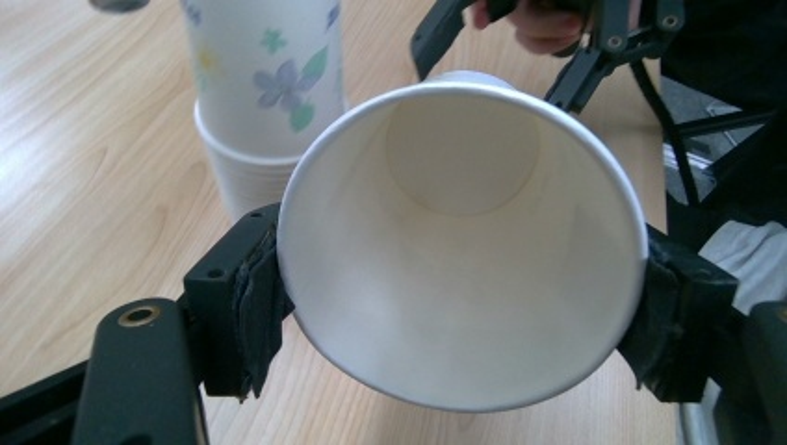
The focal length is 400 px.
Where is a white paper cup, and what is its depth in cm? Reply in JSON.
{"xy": [463, 241], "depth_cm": 14.1}
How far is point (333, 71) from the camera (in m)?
0.164
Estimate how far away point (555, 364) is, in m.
0.086
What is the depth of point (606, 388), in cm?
24.8
